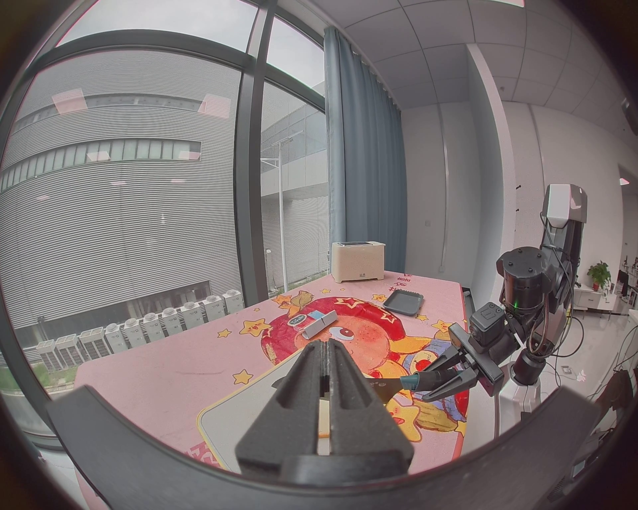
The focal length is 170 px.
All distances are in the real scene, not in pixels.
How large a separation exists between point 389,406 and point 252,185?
2.916ft

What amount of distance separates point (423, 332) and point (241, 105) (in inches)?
49.55

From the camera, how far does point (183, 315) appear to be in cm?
68.8

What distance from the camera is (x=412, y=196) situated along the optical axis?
244.4 cm

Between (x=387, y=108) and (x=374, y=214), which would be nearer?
(x=374, y=214)

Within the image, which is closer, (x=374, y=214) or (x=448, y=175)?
(x=374, y=214)

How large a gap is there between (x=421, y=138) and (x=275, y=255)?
2828 mm

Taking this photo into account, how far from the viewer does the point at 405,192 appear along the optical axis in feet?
7.928

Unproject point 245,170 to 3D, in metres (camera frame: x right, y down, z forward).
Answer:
(-0.346, -0.401, 0.746)

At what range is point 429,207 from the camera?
2319 mm

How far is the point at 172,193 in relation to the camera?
0.610 m

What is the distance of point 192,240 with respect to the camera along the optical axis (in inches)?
28.12

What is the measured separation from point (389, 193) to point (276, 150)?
4.625 feet

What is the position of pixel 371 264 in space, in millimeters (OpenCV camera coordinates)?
(233, 46, 735)

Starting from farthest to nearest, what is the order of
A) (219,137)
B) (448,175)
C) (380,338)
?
(448,175), (219,137), (380,338)

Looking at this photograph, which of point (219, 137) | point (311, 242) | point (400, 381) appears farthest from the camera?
point (311, 242)

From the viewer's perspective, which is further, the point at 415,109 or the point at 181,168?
the point at 415,109

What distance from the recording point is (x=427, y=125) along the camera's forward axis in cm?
203.8

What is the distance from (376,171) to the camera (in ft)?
5.135

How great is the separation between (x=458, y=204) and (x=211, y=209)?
115.15 inches

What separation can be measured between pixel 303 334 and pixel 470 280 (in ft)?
9.524

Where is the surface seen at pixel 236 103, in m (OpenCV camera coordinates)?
(-0.460, -0.850, 0.721)

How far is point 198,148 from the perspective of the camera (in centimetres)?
64.9
